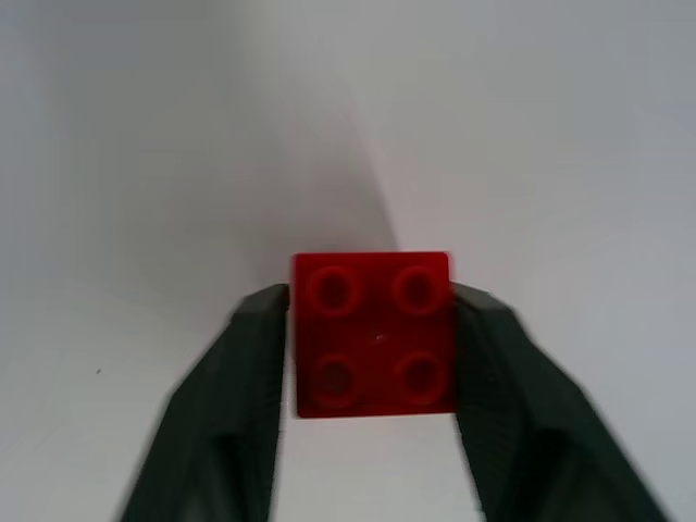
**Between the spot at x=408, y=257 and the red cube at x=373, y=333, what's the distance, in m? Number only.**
0.016

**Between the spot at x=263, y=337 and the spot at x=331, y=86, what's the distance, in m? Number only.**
0.087

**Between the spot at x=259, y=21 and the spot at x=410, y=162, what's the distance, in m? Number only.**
0.062

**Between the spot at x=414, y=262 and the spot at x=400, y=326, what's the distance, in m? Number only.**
0.013

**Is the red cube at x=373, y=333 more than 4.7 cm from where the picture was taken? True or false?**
True

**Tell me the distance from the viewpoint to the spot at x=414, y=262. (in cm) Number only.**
8.5

